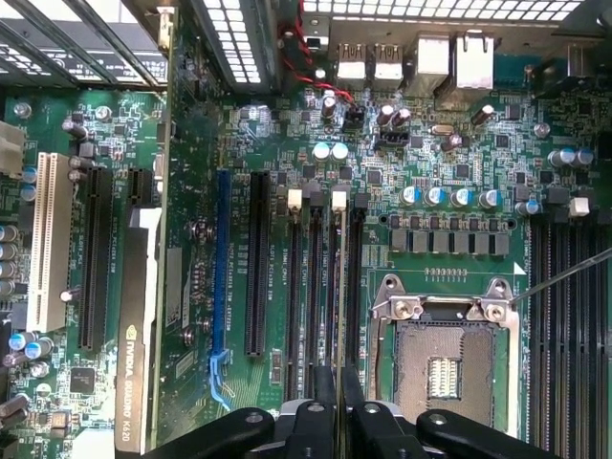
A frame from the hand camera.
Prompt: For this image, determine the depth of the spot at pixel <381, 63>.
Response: 17.9 centimeters

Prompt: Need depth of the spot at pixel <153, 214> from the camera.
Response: 12.4 centimeters

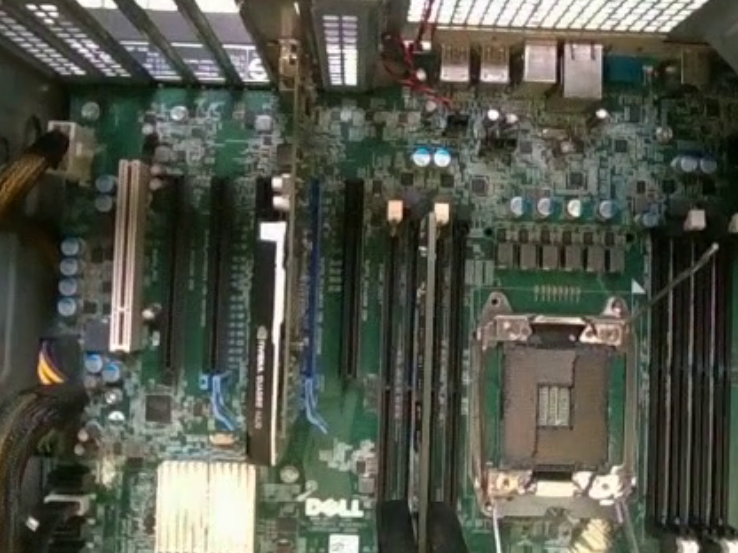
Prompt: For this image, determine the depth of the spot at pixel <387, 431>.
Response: 32.2 centimeters

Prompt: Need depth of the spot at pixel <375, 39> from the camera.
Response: 25.5 centimeters

